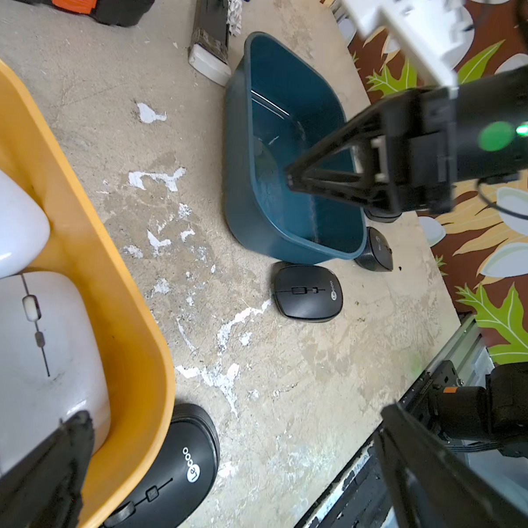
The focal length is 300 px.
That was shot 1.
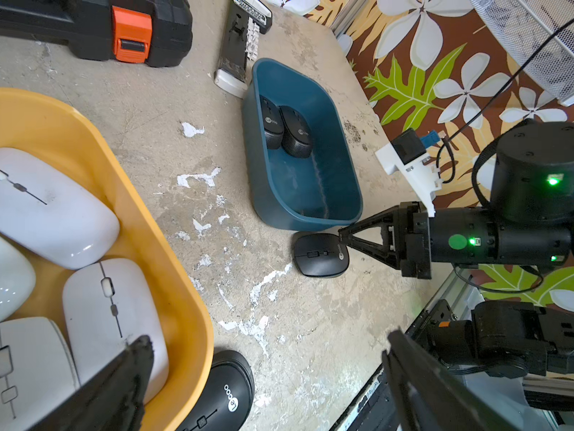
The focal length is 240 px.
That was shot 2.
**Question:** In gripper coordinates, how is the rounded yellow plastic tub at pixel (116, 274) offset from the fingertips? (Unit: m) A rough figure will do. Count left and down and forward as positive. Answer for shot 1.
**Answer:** (0.07, -0.01, 0.08)

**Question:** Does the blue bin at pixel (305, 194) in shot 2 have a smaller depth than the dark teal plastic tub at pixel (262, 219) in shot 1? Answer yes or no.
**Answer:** No

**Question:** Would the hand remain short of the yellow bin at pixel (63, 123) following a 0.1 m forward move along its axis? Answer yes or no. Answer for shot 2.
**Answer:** Yes

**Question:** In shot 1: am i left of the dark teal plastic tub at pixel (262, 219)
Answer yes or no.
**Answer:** Yes

